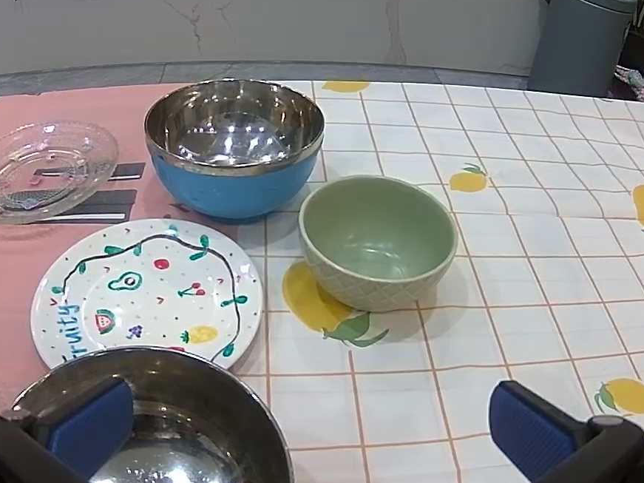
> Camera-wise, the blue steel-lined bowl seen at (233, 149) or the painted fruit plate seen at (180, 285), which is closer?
The painted fruit plate
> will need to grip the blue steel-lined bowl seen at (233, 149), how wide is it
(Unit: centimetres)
About 11.5 centimetres
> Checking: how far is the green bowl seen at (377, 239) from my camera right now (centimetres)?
About 38.0 centimetres
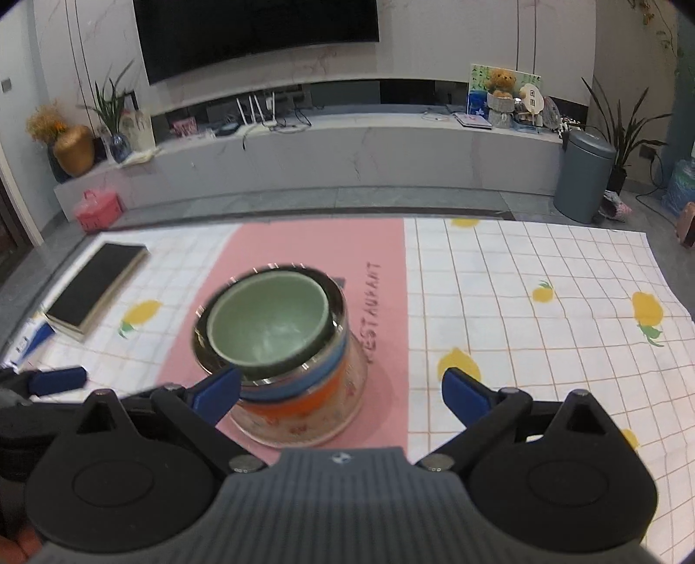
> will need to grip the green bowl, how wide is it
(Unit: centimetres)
About 9.9 centimetres
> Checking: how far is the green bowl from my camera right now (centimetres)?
About 28.3 centimetres
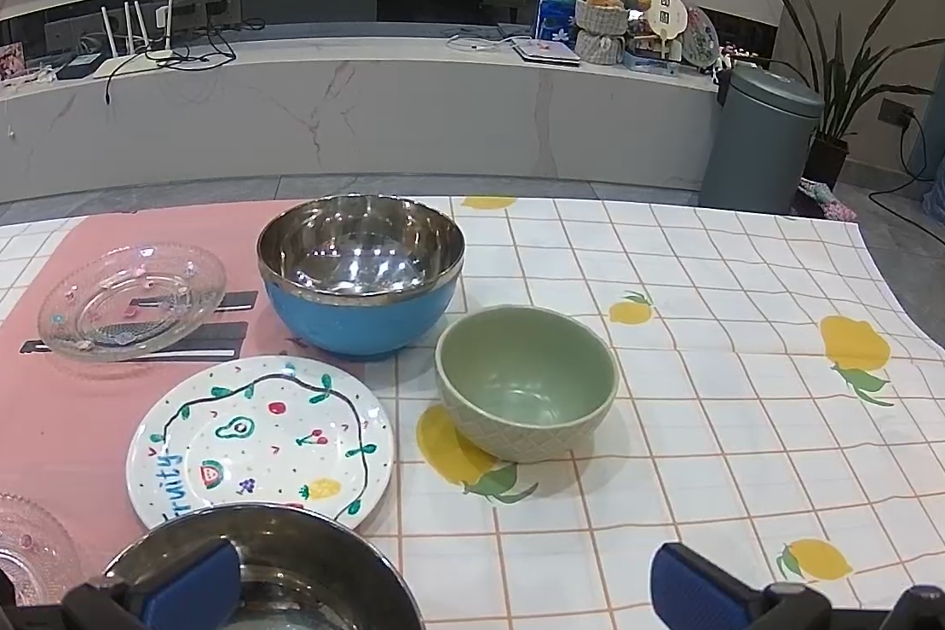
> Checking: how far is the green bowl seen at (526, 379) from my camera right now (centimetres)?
About 38.0 centimetres
